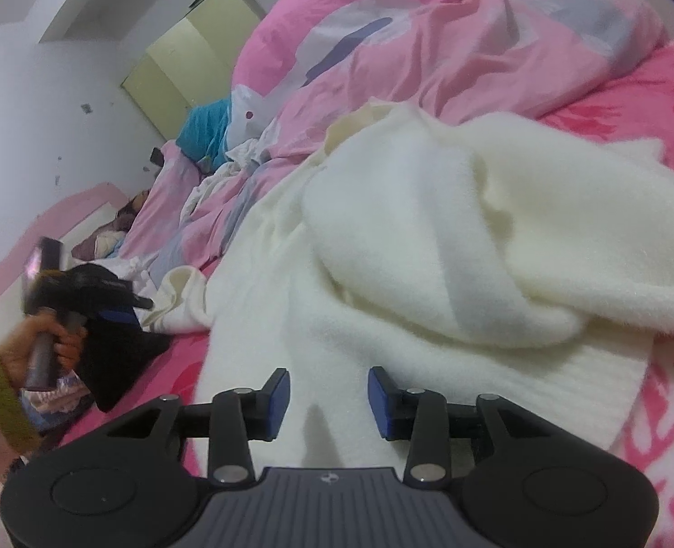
Where along the depth axis is pixel column 193, row 153, counting from the camera?
97.4 centimeters

Where along the depth axis is pixel column 470, row 113, counting from the camera?
34.5 centimeters

Where along the depth axis is pixel column 261, row 431, counting from the camera?
9.2 centimeters

Where along the depth axis is pixel column 182, row 337, counting from the camera?
44.0 centimeters

